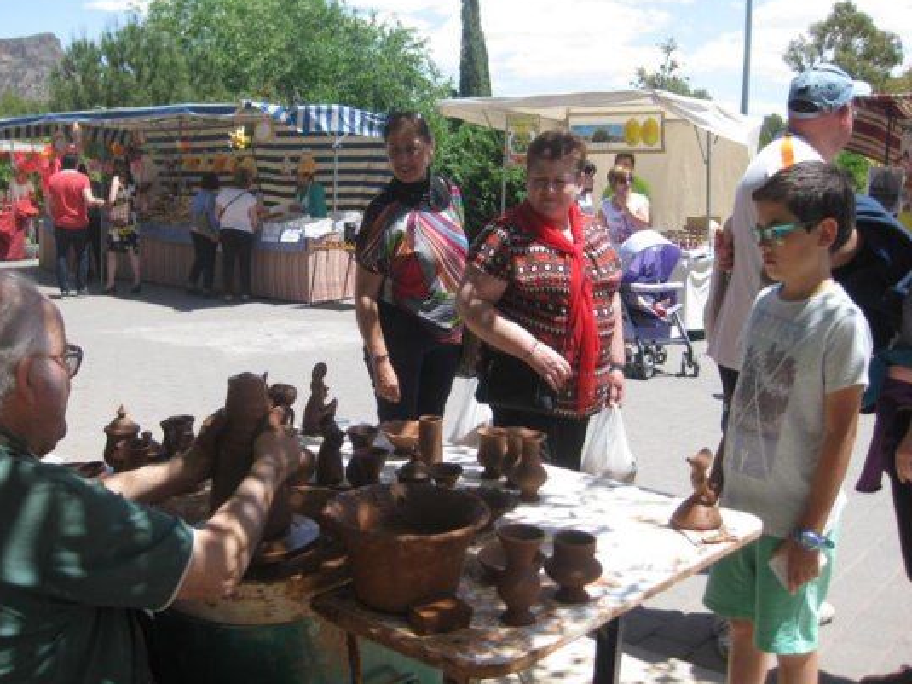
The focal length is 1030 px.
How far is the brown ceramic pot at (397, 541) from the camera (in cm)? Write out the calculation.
Edges: (324, 514), (490, 514)
Real span: about 30.1 cm
Span in the image = 490 - 324 = 166 px
Distance = focal length * real span / span in the image = 1030 * 30.1 / 166 = 186.8 cm
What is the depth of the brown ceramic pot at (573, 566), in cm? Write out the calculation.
Edges: (573, 529), (573, 604)
Real span: about 14.1 cm
Span in the image = 604 - 529 = 75 px
Distance = focal length * real span / span in the image = 1030 * 14.1 / 75 = 193.6 cm
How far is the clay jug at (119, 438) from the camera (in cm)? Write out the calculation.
Edges: (128, 412), (109, 468)
Real span: about 15.9 cm
Span in the image = sqrt((128 - 109)^2 + (468 - 412)^2) = 59 px
Distance = focal length * real span / span in the image = 1030 * 15.9 / 59 = 277.6 cm
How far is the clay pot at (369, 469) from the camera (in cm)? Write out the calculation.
Edges: (367, 447), (367, 485)
Real span: about 9.6 cm
Span in the image = 485 - 447 = 38 px
Distance = focal length * real span / span in the image = 1030 * 9.6 / 38 = 260.2 cm
